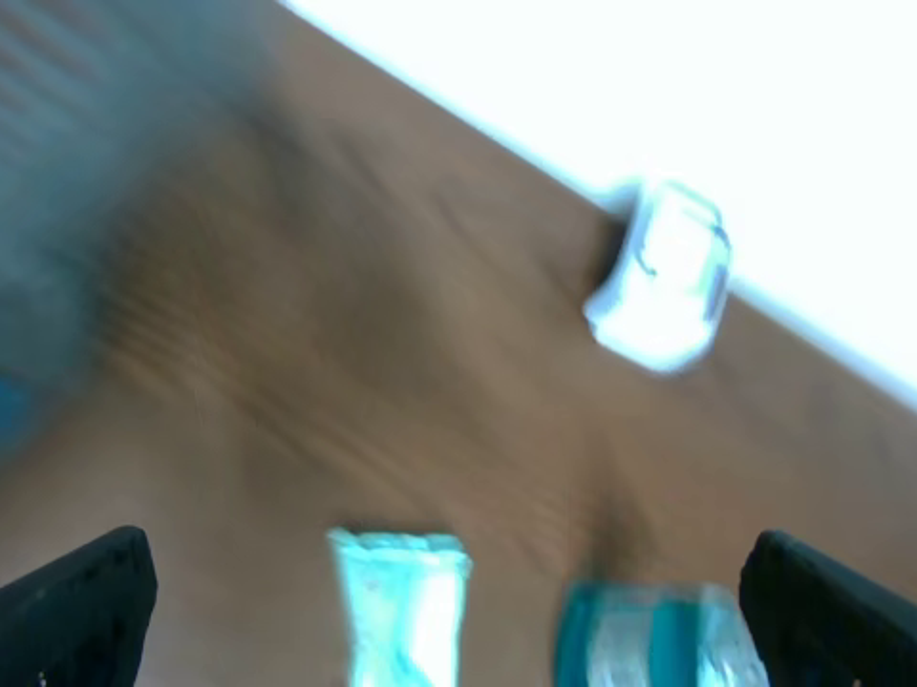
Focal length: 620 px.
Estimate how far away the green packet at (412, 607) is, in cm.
41.3
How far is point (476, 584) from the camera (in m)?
0.42
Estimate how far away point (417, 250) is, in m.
0.51
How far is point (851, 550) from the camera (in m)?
0.59
